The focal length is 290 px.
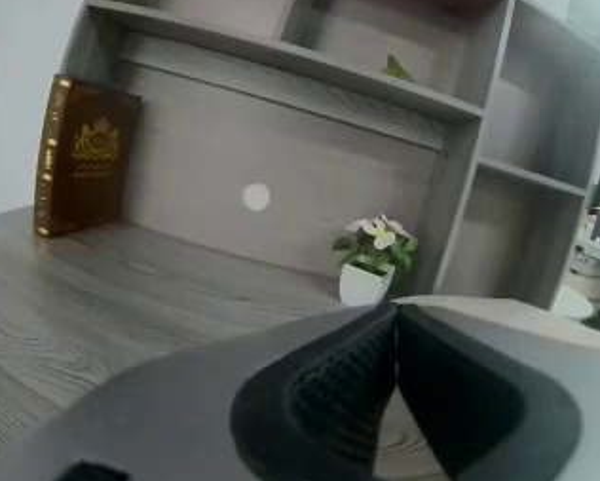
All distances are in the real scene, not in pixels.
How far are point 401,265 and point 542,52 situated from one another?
1.677 feet

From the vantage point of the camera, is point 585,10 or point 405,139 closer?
point 405,139

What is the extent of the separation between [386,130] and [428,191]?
0.442ft

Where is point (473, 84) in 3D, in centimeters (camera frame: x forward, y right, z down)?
(34.4, 26.3, -23.9)

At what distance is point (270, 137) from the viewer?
0.472 meters

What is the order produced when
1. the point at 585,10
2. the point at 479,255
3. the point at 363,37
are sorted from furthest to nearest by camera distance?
the point at 585,10
the point at 479,255
the point at 363,37

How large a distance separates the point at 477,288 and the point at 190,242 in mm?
568

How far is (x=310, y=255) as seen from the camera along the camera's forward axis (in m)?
0.534

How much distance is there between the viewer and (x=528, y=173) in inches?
13.12

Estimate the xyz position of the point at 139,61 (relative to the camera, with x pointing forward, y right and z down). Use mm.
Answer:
(436, -298, -283)

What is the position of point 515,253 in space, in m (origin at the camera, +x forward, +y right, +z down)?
(0.508, 0.449, 0.051)

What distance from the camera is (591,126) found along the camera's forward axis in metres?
0.308

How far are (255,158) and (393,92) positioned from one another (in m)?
0.255

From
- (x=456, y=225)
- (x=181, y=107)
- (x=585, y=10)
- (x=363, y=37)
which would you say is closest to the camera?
(x=456, y=225)

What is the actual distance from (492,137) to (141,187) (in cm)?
66.2

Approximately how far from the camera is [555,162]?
1.327 feet

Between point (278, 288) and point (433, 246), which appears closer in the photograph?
point (433, 246)

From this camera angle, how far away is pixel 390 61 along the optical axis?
377 millimetres

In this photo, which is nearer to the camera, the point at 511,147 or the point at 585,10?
the point at 511,147

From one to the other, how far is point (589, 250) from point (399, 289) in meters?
2.641

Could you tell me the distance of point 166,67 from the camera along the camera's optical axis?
436 mm

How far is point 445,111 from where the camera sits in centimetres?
35.4

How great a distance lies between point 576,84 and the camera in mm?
332
